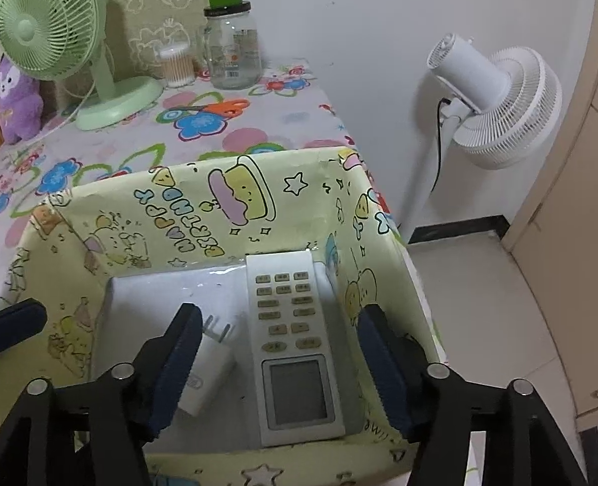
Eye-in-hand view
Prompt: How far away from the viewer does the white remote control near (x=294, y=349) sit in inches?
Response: The z-distance from the camera to the white remote control near (x=294, y=349) is 6.4 inches.

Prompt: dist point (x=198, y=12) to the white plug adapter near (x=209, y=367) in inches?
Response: The white plug adapter near (x=209, y=367) lies at a distance from point (x=198, y=12) of about 22.9 inches.

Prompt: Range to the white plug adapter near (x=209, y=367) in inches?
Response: Relative to the camera, the white plug adapter near (x=209, y=367) sits at a depth of 6.1 inches.

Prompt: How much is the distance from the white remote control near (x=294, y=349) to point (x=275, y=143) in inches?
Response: From the white remote control near (x=294, y=349) to point (x=275, y=143) it is 9.7 inches.

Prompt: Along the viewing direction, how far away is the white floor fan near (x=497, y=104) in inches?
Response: In this image, the depth of the white floor fan near (x=497, y=104) is roughly 17.7 inches.

